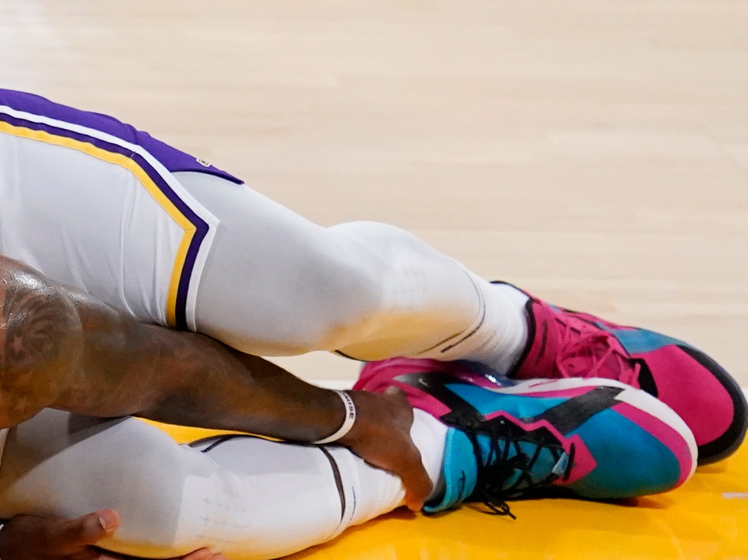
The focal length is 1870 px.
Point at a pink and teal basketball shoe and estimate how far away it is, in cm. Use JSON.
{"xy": [540, 433], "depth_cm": 201.6}
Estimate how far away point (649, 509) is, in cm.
204.6
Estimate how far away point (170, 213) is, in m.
1.794
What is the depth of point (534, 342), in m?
2.112
